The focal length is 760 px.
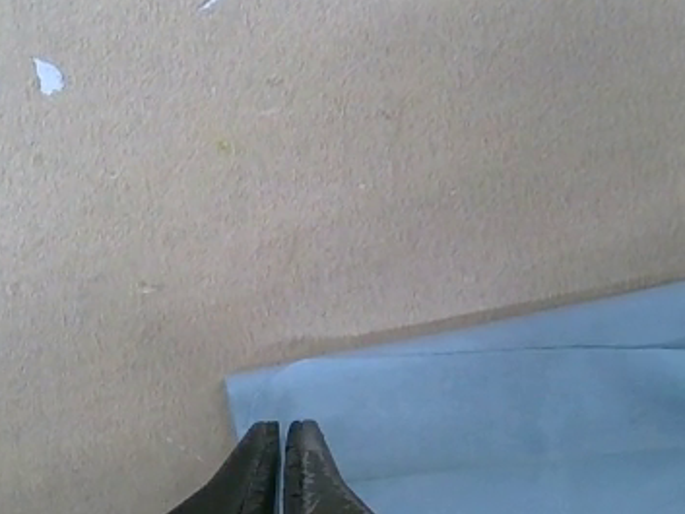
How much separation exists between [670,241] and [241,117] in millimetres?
104

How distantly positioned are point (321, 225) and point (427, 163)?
0.089 feet

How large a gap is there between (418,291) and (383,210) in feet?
0.066

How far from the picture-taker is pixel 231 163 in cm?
16.1

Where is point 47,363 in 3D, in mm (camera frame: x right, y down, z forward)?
(-62, 23, 157)

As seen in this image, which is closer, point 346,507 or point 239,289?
point 346,507

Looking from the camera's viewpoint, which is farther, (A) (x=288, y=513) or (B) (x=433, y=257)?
(B) (x=433, y=257)

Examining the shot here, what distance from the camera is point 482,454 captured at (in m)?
0.177

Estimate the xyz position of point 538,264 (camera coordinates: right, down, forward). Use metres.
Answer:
(0.045, 0.002, 0.175)

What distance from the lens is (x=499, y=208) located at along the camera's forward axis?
17.2 centimetres

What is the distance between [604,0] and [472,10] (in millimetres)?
31

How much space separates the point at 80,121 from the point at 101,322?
42 mm

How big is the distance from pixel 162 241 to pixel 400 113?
5.8cm

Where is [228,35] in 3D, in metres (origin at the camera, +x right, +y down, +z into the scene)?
(-0.024, -0.045, 0.158)

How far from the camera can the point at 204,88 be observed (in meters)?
0.158

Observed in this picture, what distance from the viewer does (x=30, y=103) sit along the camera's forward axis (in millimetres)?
152

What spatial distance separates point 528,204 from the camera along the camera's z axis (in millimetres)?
174

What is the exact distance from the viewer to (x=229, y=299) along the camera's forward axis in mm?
163

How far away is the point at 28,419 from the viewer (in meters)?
0.157

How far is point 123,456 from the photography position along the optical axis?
161mm

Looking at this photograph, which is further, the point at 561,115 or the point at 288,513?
the point at 561,115
